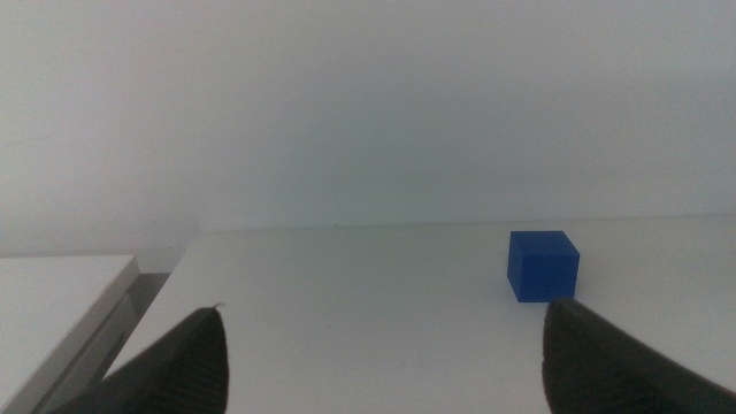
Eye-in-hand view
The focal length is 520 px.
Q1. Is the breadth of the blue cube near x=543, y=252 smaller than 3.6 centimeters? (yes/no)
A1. No.

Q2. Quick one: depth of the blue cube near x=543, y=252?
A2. ~46 centimeters.

